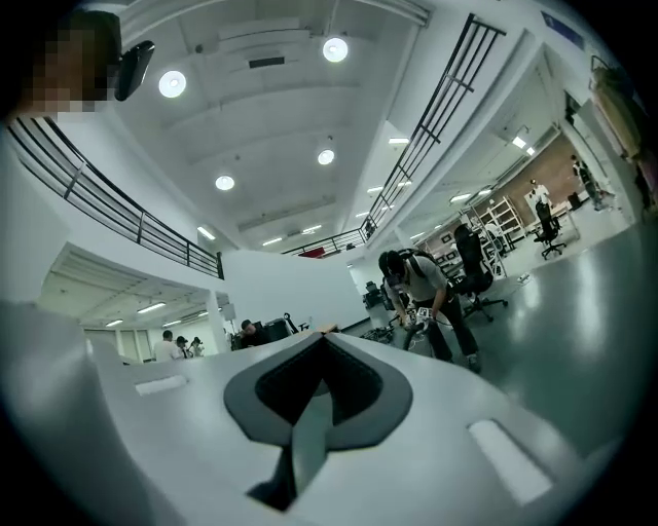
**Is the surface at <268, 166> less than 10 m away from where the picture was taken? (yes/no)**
yes

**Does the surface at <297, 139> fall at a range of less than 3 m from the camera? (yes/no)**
no

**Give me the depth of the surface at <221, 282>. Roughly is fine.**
I'd say 4.0 m.

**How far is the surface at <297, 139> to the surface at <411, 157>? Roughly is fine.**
I get 3.3 m.

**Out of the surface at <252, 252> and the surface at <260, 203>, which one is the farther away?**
The surface at <260, 203>, by depth.

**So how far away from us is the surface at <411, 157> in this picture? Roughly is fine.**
The camera is 3.1 m from the surface at <411, 157>.

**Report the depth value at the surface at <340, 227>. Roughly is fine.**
Roughly 8.8 m from the viewpoint.

